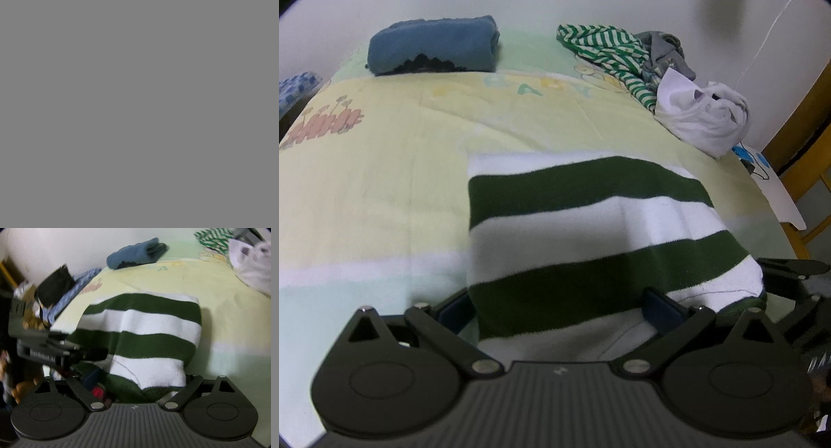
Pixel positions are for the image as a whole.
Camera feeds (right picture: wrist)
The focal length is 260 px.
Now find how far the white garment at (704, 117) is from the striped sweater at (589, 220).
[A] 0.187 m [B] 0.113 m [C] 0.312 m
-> C
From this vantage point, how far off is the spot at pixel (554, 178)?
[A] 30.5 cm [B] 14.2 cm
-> B
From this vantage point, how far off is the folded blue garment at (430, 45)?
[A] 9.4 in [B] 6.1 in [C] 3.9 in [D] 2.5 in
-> A
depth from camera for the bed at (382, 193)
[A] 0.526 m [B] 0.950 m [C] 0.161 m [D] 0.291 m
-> C
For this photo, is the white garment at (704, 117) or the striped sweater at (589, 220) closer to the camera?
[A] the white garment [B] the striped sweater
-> B
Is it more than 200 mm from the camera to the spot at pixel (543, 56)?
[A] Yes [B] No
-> A
